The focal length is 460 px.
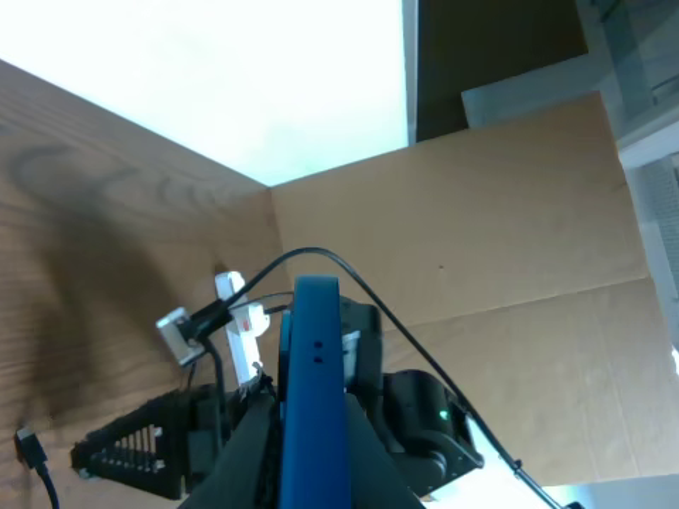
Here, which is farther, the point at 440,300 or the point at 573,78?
the point at 573,78

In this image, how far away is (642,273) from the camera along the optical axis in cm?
97.6

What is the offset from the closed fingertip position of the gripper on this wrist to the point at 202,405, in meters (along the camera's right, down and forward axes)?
(-0.086, 0.069, 0.213)

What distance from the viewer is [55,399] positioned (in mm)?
360

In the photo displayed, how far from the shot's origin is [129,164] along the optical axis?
552 mm

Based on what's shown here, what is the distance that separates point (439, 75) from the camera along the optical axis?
3.434 ft

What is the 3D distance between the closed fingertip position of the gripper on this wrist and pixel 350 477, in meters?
0.034

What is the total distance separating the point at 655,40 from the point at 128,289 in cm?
338.9

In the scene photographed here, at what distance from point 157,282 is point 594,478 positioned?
98.6 centimetres

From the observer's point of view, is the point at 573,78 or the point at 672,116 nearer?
the point at 672,116

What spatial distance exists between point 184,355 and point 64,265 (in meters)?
0.166

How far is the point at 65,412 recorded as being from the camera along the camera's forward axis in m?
0.367

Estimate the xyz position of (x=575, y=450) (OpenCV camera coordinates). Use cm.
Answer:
(50.0, 41.8, 100.5)

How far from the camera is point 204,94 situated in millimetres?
552

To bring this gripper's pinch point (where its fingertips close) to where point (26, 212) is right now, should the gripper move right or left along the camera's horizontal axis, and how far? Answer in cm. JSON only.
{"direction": "left", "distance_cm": 26.2}

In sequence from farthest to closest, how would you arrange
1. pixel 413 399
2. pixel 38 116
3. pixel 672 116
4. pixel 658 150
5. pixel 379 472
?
pixel 658 150 → pixel 672 116 → pixel 38 116 → pixel 413 399 → pixel 379 472

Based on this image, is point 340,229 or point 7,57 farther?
point 340,229

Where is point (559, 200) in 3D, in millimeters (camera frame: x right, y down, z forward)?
(463, -115, 1001)

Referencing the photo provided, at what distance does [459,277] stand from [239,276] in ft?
1.728

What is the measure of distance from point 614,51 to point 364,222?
2926 mm

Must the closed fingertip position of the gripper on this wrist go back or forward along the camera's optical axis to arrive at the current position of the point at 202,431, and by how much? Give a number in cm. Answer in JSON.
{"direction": "forward", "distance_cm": 21.2}

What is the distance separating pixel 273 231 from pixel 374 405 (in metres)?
0.806

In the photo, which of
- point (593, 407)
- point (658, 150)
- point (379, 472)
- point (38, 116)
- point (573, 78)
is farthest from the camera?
point (573, 78)

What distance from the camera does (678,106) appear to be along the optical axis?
2.314m

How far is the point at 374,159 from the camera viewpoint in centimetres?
108.1

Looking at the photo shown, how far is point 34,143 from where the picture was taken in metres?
0.402

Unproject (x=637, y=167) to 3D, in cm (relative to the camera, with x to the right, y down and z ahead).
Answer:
(205.2, -60.2, 329.2)
